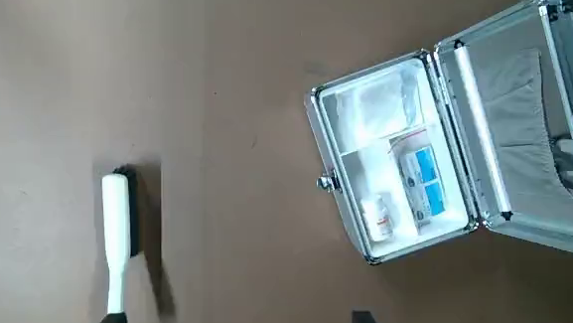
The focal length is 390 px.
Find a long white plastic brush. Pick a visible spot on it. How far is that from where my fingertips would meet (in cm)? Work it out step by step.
Where the fingertips would meet: at (243, 315), depth ≈ 15.6 cm
Long white plastic brush: at (116, 203), depth ≈ 58.3 cm
Ahead = object depth - fingertip depth = 58.3 - 15.6 = 42.7 cm
Right of the fingertips ≈ -21.6 cm
Down from the fingertips ≈ -2.0 cm
Straight-line distance = √(ahead² + right² + down²) = √(42.7² + (-21.6)² + (-2.0)²) = 47.9 cm
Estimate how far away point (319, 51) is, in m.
0.596
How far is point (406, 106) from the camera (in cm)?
50.7
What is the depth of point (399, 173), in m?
0.525
